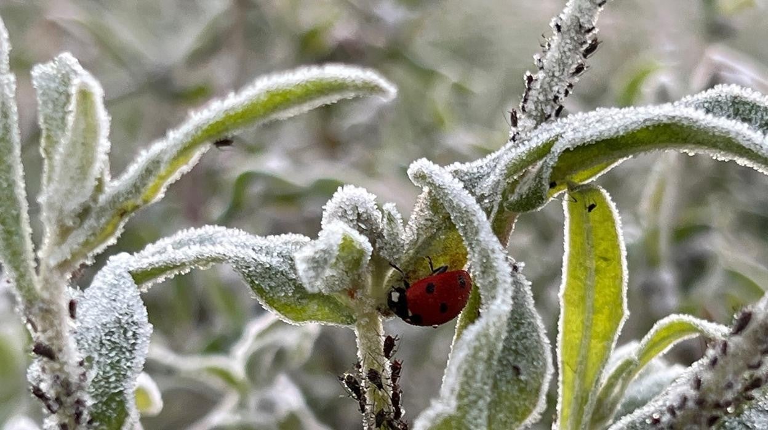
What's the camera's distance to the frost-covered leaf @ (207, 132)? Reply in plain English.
That's 4.0 in.

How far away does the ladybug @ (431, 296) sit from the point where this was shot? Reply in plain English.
Close to 4.0 in.

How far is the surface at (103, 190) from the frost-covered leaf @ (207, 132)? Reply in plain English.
It's about 0.4 in.

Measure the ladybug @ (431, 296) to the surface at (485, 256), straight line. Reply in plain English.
It's about 0.4 in.

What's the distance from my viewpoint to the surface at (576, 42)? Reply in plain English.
3.9 in, roughly.

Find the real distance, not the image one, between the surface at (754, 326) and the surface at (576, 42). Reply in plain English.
About 1.0 in apart.

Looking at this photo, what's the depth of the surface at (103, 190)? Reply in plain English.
I'd say 4.0 in.

